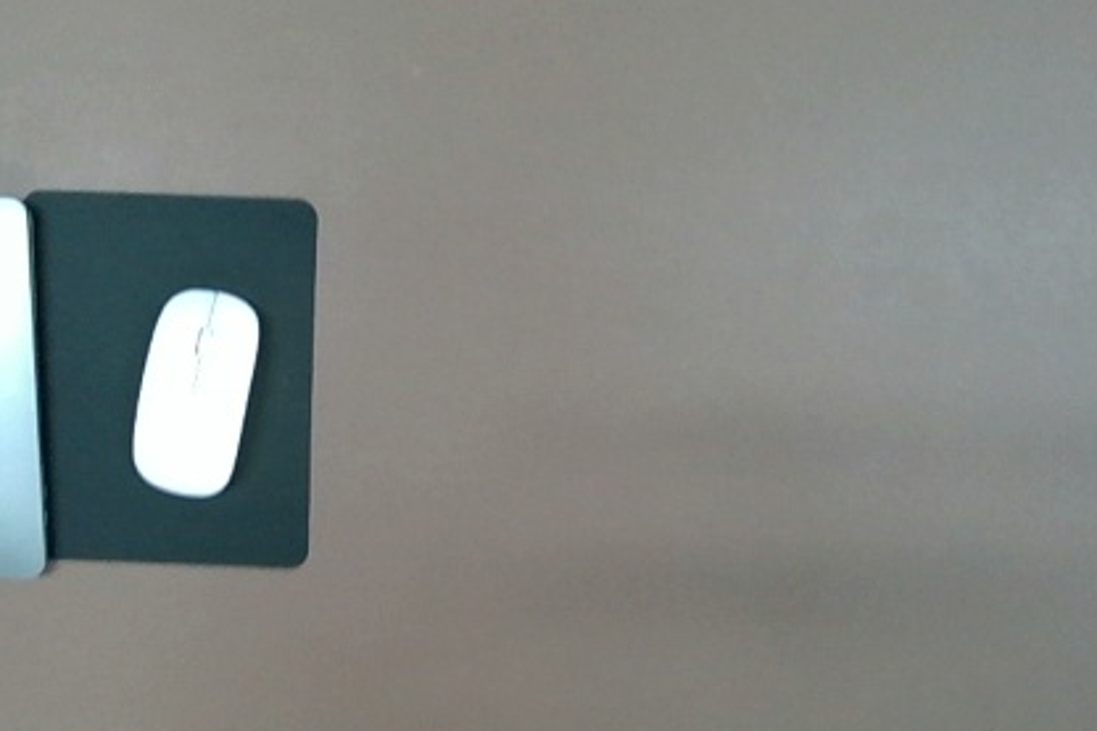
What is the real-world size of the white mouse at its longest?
11.6 centimeters
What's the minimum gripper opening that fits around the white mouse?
5.9 centimeters
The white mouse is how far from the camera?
55.8 centimeters
